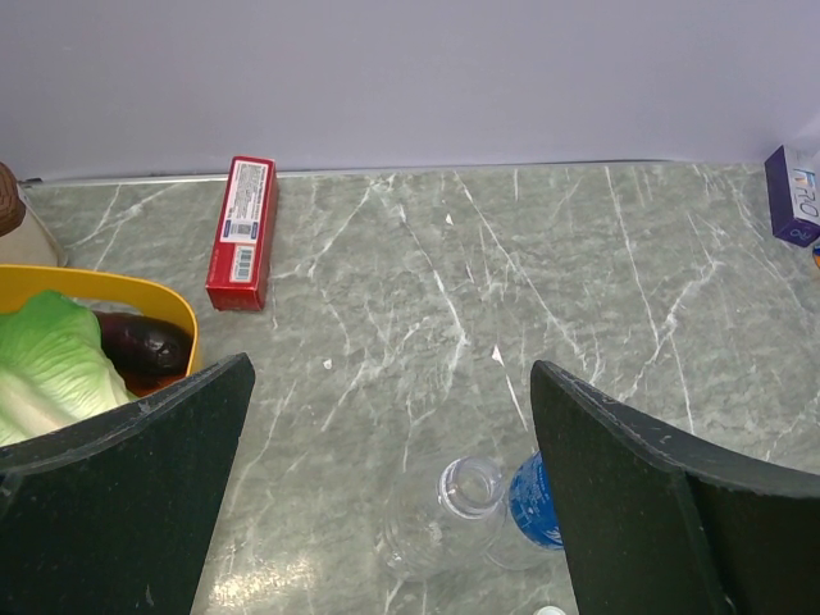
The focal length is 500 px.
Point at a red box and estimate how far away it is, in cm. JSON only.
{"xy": [240, 256], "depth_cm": 50.4}
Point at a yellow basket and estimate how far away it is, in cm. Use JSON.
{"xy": [21, 281], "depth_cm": 37.5}
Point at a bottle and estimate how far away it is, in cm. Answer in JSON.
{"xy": [451, 493], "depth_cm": 24.6}
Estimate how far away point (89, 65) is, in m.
0.491
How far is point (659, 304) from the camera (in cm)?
61.0
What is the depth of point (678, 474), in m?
0.068
